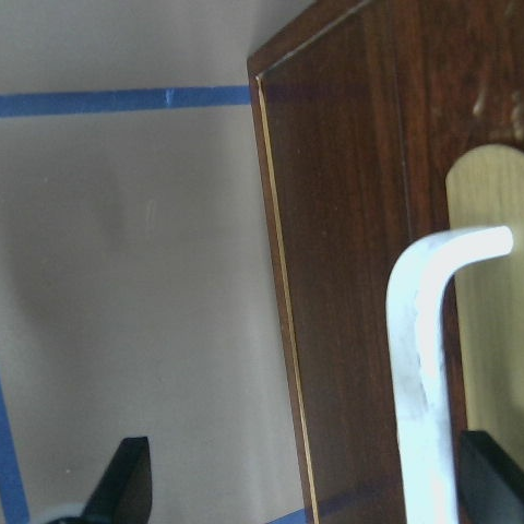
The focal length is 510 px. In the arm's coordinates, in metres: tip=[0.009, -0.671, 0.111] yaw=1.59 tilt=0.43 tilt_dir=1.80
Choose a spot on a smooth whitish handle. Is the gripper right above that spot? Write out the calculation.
Smooth whitish handle: pixel (425, 268)
Spot straight below the gripper: (201, 372)
Offset right in the image: about 0.008 m
Offset up in the image: about 0.057 m
Image right, in the arm's axes = (cos(yaw), sin(yaw)) = (cos(1.59), sin(1.59)) = (-0.019, 1.000)
Image up, in the arm's axes = (-sin(yaw), cos(yaw)) = (-1.000, -0.019)
Move = offset right * image right + offset up * image up = 0.008 * (-0.019, 1.000) + 0.057 * (-1.000, -0.019) = (-0.057, 0.007) m
New position = tip + move = (0.009, -0.671) + (-0.057, 0.007) = (-0.048, -0.664) m
Length of the move = sqrt((-0.057)^2 + 0.007^2) = 0.057 m
Lined up (within 0.02 m)? 0.057 >= 0.02, so no
